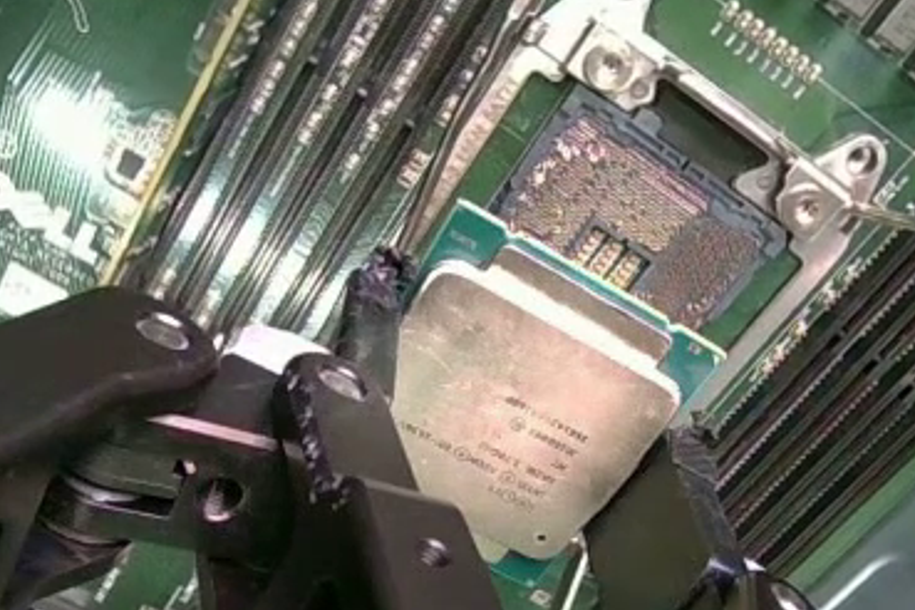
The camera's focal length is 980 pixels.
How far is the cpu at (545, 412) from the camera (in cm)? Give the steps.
Real span ≈ 4.0 cm
Endpoints: (399, 328), (635, 464)
Span in the image = sqrt((635 - 399)^2 + (464 - 328)^2) = 272 px
Depth = focal length * real span / span in the image = 980 * 4.0 / 272 = 14.4 cm
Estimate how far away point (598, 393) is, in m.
0.14
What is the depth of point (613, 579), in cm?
14.5
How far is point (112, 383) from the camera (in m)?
0.09
